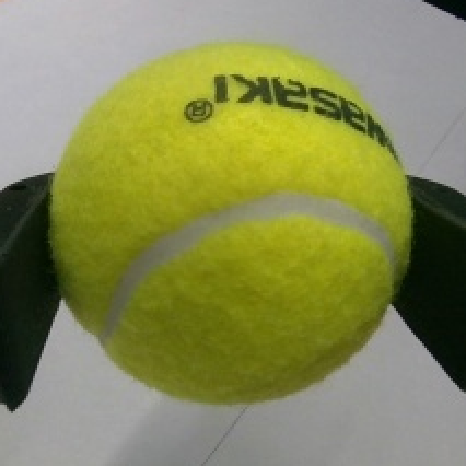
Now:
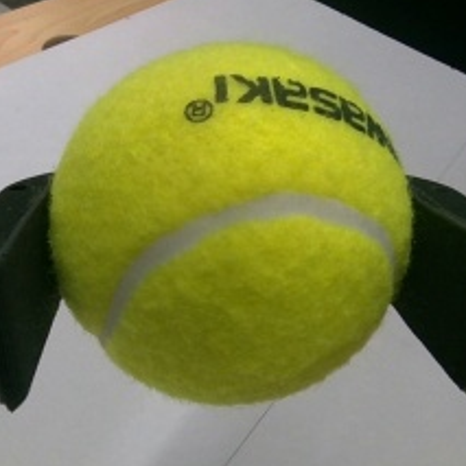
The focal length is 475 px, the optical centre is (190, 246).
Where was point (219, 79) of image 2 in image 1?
moved
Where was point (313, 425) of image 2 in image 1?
[309, 414]
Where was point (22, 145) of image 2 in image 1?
out of view
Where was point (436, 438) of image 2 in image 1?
[445, 424]
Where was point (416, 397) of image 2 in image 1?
[423, 378]
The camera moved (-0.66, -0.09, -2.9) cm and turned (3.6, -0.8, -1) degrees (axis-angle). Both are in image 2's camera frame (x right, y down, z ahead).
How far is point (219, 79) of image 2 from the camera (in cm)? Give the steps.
Match in image 1: it moved, so can't triangulate
Depth by eye ≈ 7.8 cm
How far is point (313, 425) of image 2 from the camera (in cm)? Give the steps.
Match in image 1: (309, 414)
Lens distortion: small
With the camera's turn undone = (309, 414) rotated by (-3.6, 0.8, 1) degrees = (316, 451)
Disparity in y = 451 - 425 = 26 px
Pixels from centre = 451 - 246 = 205 px
Depth = (focal length × move down - pixels from centre × move ahead) / disparity = (475 × (-0.09) - 205 × (-2.9)) / 26 = (-42.75 - (-594.5)) / 26 = 551.75 / 26 = 21.2 cm
